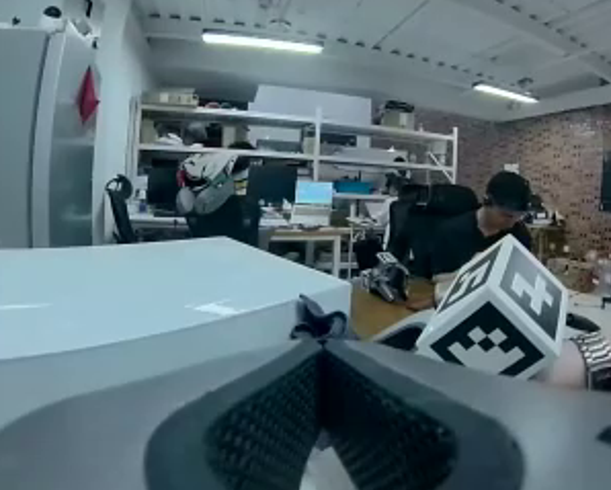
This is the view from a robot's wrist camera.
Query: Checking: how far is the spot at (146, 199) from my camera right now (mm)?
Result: 2852
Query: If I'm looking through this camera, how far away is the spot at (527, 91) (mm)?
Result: 3365
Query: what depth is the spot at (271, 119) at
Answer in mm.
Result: 3286
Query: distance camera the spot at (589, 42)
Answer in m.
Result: 2.184
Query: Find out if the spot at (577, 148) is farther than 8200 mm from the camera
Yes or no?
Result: no
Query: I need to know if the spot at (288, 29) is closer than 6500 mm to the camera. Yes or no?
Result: yes
